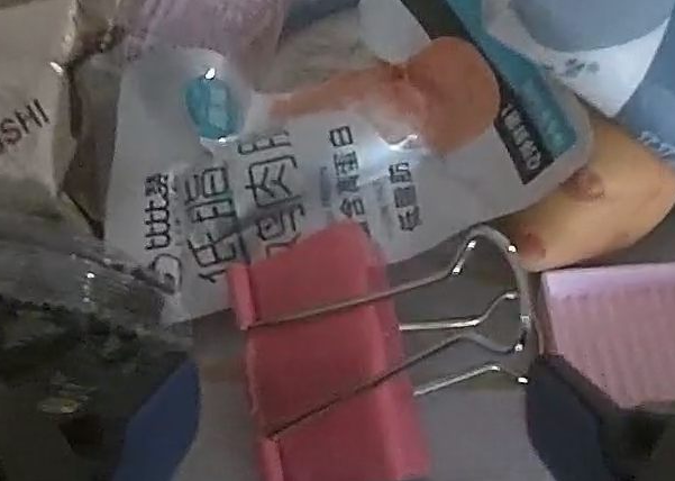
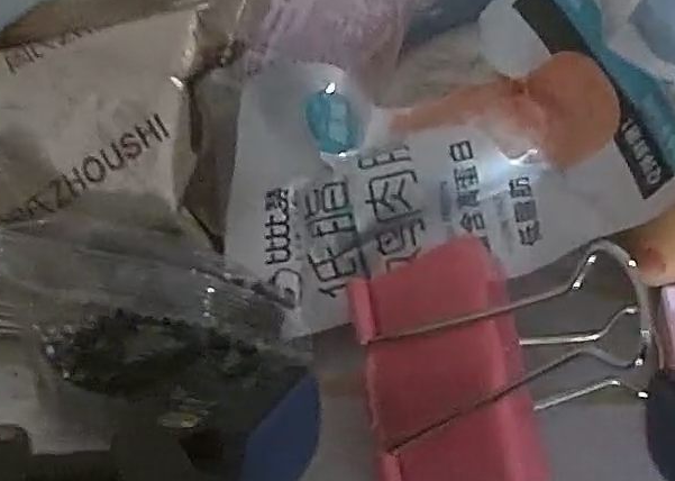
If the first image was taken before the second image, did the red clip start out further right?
no
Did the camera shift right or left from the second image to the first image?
right
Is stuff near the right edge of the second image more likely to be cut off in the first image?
no
